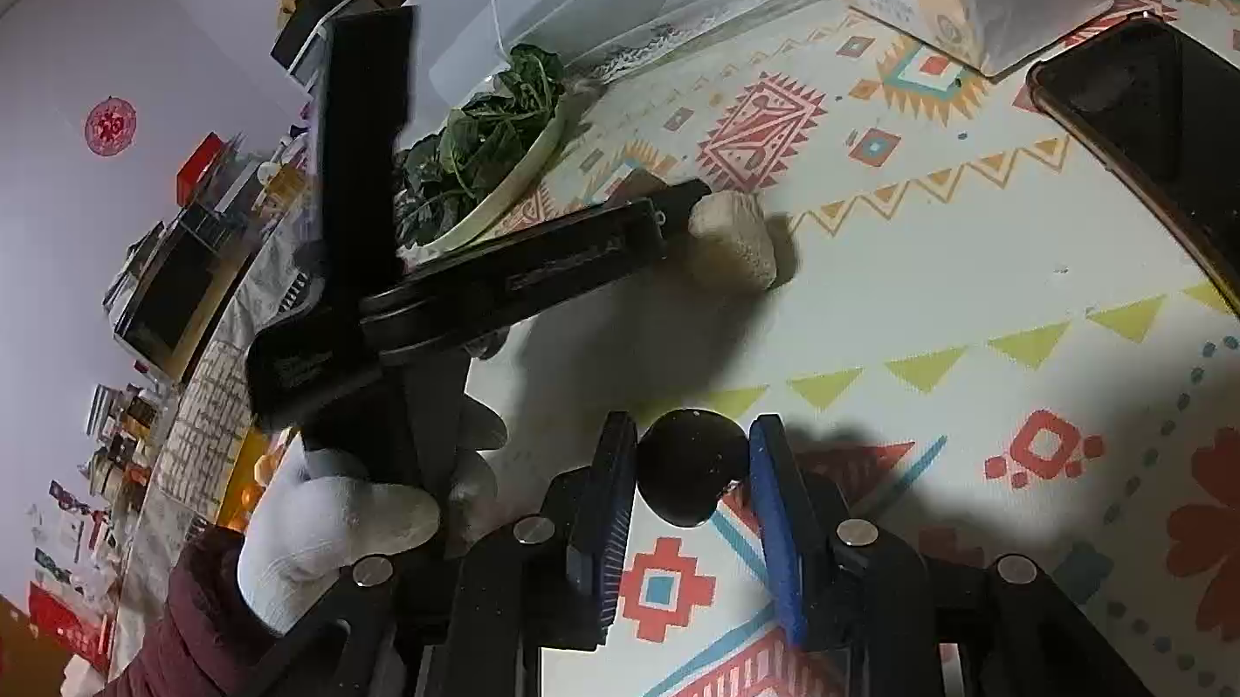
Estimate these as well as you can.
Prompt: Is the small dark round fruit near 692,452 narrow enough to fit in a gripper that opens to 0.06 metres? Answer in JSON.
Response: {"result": true}

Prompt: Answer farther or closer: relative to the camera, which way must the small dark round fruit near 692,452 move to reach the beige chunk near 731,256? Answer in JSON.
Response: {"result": "farther"}

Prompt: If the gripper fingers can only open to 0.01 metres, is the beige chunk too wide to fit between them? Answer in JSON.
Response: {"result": true}

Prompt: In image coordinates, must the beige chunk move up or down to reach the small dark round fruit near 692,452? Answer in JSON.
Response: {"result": "down"}

